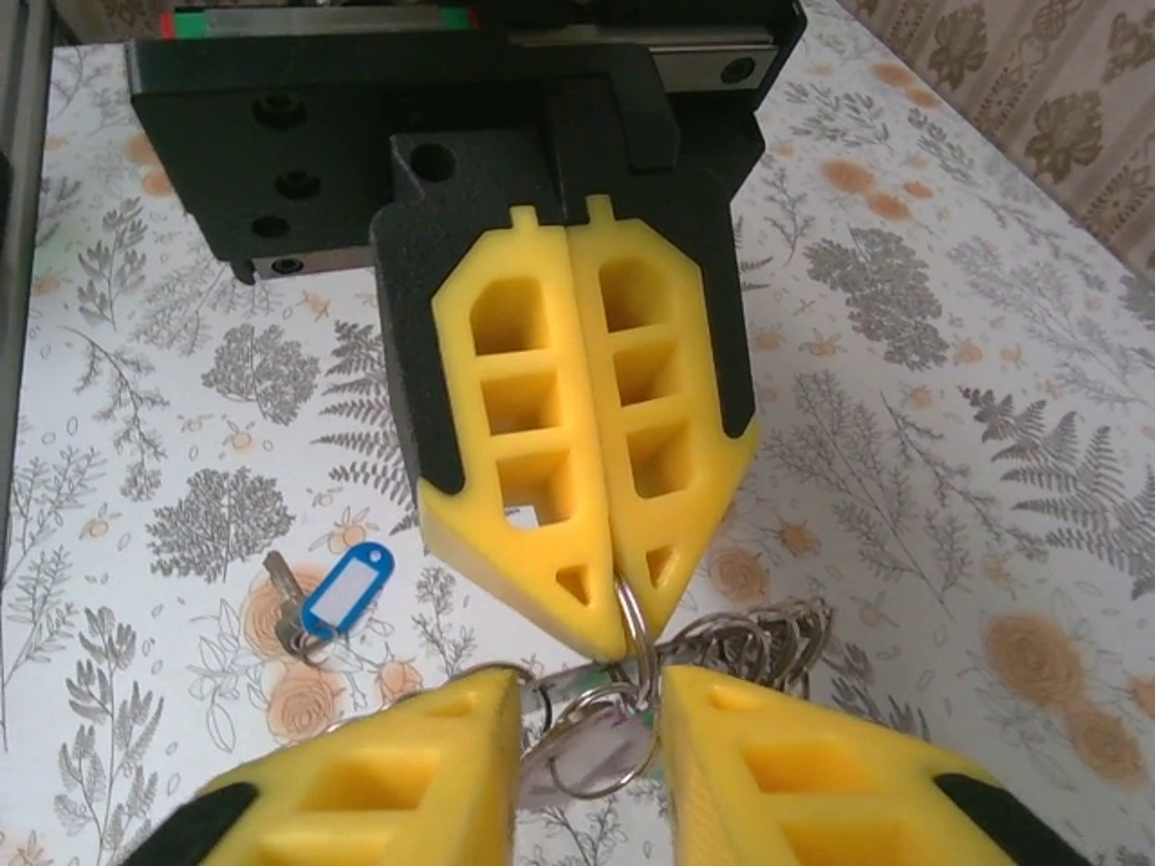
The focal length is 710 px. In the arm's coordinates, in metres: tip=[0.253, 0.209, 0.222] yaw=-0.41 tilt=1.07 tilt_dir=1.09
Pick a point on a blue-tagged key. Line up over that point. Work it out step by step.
Blue-tagged key: at (341, 592)
Spot straight below the gripper: (521, 854)
Offset right in the picture ≈ -0.083 m
Offset up in the picture ≈ 0.100 m
Picture right, in the arm's axes = (cos(yaw), sin(yaw)) = (cos(-0.41), sin(-0.41)) = (0.917, -0.399)
Picture up, in the arm's axes = (-sin(yaw), cos(yaw)) = (0.399, 0.917)
Move = offset right × picture right + offset up × picture up = -0.083 × (0.917, -0.399) + 0.100 × (0.399, 0.917) = (-0.036, 0.125) m
Target = tip + move = (0.253, 0.209) + (-0.036, 0.125) = (0.217, 0.334) m
Length of the move = √((-0.036)² + 0.125²) = 0.130 m
Lined up already (within 0.02 m)? 0.130 ≥ 0.02, so no
